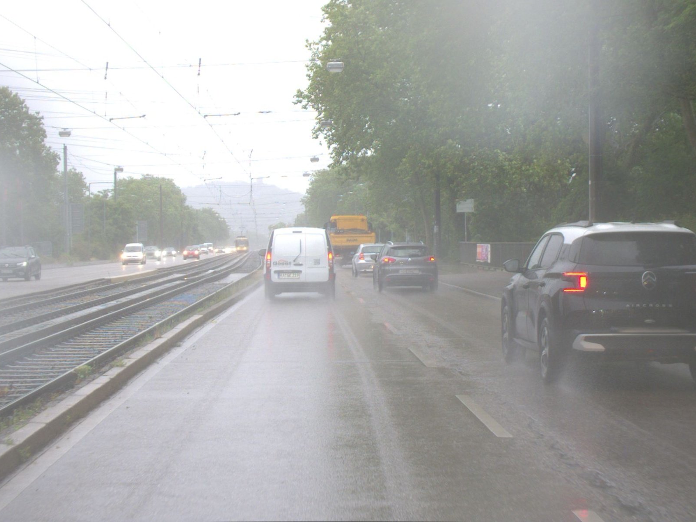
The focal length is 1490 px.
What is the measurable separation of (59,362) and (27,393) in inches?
193

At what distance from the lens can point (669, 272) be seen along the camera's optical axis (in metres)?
13.8

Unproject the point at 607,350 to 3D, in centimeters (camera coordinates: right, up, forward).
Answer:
(238, -82, 1373)

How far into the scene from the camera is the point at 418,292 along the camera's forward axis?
42138mm

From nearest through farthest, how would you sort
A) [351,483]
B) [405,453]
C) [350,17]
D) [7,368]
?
1. [351,483]
2. [405,453]
3. [7,368]
4. [350,17]

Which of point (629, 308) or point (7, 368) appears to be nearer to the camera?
point (629, 308)

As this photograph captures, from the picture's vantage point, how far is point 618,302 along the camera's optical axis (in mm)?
13737

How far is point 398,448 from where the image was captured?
1083 centimetres

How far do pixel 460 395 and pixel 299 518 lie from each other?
20.9ft

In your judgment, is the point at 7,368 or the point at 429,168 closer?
the point at 7,368

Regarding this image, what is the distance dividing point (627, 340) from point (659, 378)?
0.45 m

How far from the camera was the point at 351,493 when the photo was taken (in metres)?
8.93

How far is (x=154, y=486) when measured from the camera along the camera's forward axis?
29.9 ft

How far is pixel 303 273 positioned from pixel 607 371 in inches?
860

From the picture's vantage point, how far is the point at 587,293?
13.8 metres

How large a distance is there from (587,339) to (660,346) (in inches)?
25.9

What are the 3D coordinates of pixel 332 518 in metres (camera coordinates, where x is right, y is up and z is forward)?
(-0.08, -1.41, 8.24)

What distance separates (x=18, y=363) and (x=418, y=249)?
880 inches

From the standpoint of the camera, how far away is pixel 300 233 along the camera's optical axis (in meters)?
35.5

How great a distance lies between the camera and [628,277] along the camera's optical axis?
13736 mm

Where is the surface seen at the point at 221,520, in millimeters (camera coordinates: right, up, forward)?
(-691, -1409, 8156)

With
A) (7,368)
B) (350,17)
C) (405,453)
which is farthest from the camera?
(350,17)
